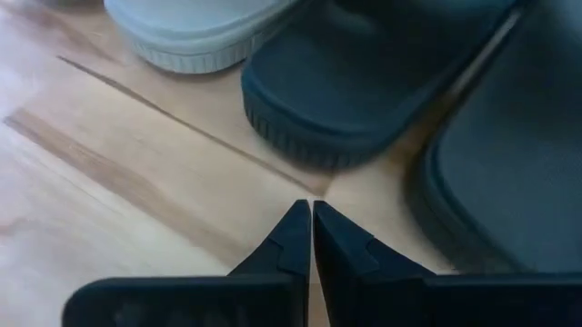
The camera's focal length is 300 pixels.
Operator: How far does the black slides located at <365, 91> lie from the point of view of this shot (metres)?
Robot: 0.132
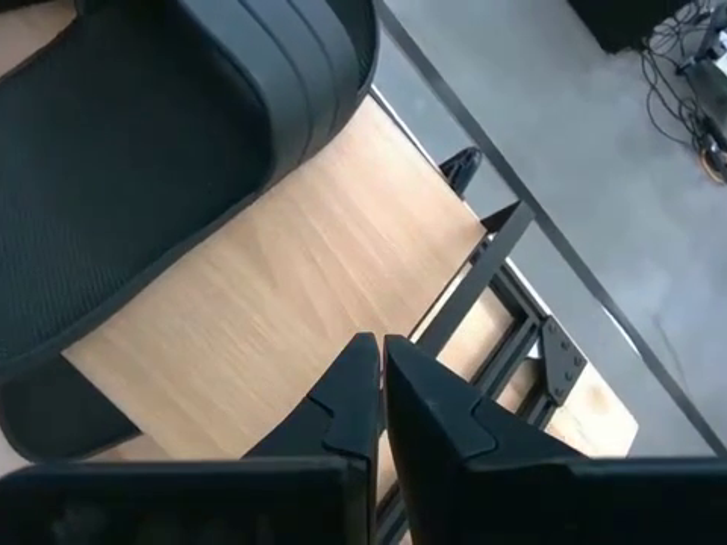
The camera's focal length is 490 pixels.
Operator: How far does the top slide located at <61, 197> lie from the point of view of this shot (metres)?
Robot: 0.178
